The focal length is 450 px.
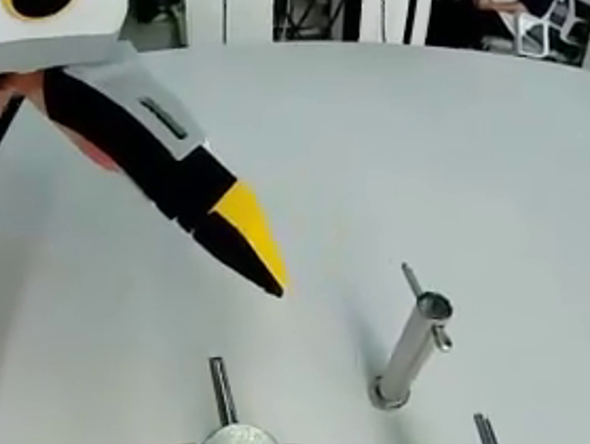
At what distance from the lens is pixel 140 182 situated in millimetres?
182

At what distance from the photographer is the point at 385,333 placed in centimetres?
21.7

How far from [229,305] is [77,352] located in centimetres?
8.0

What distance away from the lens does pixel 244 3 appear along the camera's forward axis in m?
1.910

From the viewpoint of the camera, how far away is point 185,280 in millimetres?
232

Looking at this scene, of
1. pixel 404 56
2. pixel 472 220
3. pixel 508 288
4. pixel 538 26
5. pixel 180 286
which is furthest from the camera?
pixel 538 26

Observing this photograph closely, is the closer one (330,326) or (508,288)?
(330,326)

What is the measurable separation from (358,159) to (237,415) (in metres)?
0.220

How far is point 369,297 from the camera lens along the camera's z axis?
23.5cm

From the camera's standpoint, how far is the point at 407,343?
6.37 inches

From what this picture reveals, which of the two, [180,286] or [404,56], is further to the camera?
[404,56]

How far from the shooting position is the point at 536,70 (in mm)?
614

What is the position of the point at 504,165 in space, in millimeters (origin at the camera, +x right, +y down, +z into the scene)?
(184, -50, 359)

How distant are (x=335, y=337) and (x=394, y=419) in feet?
0.167

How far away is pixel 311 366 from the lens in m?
0.199

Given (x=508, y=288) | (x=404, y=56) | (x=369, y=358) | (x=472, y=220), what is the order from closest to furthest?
(x=369, y=358) → (x=508, y=288) → (x=472, y=220) → (x=404, y=56)

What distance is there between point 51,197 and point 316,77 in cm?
30.1

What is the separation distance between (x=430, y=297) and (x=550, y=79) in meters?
0.625

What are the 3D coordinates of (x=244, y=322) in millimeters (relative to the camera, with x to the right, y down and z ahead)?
(-24, 49, 214)

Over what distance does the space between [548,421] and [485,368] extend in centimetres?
4.6

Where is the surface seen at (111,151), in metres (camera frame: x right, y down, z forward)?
(-0.078, -0.032, 0.181)

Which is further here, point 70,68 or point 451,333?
point 451,333

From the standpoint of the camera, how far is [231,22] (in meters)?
1.966
